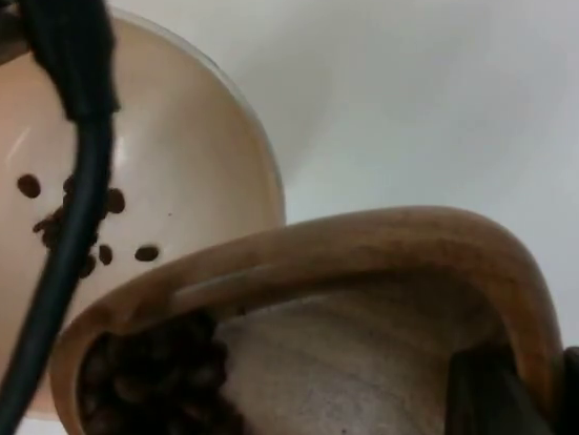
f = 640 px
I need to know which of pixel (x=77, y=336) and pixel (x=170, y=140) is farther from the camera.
It would be pixel (x=170, y=140).
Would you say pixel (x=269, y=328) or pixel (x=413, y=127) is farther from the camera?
Pixel (x=413, y=127) sits farther back.
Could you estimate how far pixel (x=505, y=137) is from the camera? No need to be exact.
0.34 meters, roughly.
